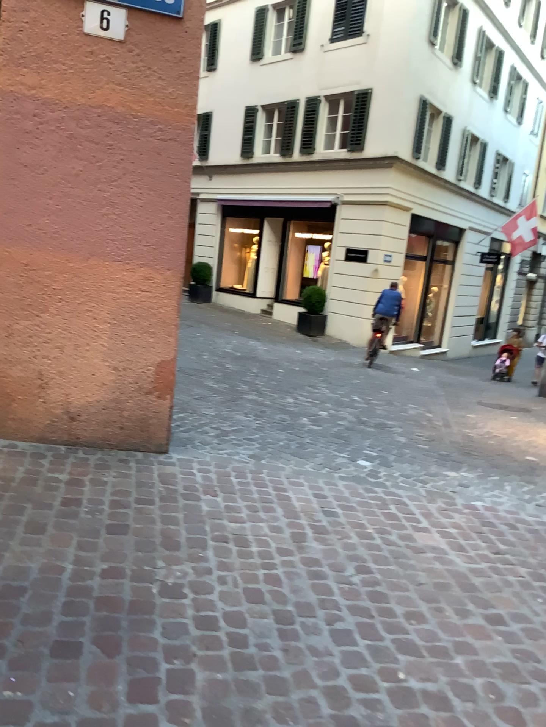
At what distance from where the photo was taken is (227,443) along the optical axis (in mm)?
3951

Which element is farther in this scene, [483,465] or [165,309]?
[483,465]

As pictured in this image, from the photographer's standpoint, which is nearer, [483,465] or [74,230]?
[74,230]

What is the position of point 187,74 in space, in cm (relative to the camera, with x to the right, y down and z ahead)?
(-44, -147, 315)

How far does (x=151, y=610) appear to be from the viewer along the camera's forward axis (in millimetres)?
2018

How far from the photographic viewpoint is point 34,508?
257 centimetres

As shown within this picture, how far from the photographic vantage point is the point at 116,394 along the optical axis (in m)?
3.40

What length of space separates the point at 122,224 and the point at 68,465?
130 cm

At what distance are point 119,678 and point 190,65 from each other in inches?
111

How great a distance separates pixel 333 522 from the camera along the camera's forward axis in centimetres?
296

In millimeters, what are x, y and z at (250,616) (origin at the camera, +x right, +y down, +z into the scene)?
(-75, 903, 2092)

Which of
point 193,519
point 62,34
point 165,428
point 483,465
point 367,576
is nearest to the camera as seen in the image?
point 367,576

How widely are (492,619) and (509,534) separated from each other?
0.92 m

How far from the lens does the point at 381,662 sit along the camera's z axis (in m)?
1.97

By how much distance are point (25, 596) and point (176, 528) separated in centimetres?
75

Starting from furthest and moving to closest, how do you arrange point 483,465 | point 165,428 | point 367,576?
point 483,465, point 165,428, point 367,576

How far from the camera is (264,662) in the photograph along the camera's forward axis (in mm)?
1875

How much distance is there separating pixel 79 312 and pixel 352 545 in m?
1.85

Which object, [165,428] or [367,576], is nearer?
[367,576]

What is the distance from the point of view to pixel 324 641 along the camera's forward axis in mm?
2021

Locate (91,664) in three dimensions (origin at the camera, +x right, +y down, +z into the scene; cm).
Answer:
(-52, 89, 173)

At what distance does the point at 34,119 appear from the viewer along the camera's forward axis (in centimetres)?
302

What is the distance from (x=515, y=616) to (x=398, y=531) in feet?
2.34
